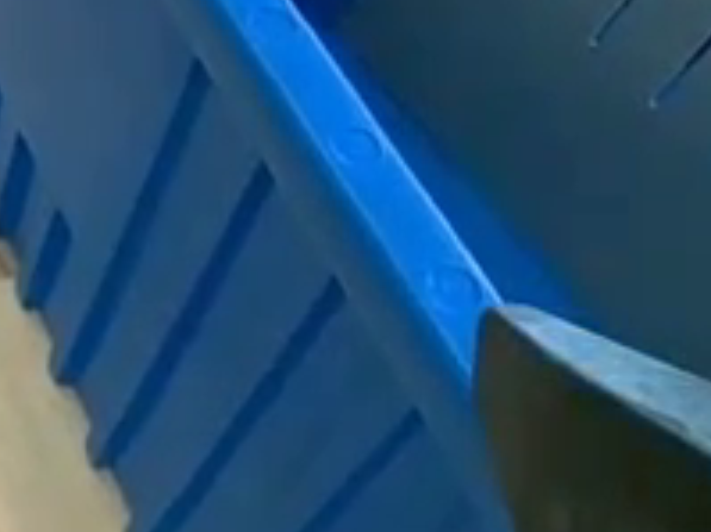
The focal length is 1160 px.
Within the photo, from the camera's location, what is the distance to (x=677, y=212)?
0.456 m

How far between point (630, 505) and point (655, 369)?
0.49 inches

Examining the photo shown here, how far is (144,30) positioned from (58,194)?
90 millimetres

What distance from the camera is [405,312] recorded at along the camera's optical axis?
20.0 centimetres

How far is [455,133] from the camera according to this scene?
522 mm

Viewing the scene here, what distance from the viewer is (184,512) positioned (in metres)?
0.331

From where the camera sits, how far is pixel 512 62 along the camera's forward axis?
488 mm

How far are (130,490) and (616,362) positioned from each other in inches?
11.31

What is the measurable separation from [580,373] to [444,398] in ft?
0.339

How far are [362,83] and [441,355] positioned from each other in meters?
0.353

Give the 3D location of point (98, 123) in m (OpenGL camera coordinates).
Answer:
(-0.071, 0.039, -0.314)

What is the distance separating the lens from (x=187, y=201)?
0.286 meters

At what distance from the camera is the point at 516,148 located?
0.501 m

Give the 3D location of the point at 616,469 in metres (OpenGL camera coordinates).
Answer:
(0.018, -0.014, -0.091)

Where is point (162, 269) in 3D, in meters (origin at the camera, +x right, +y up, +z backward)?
(-0.052, -0.001, -0.307)

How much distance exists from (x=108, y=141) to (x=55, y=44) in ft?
0.126

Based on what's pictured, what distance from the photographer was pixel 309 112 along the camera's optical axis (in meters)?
0.214

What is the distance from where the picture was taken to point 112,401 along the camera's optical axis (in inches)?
13.85
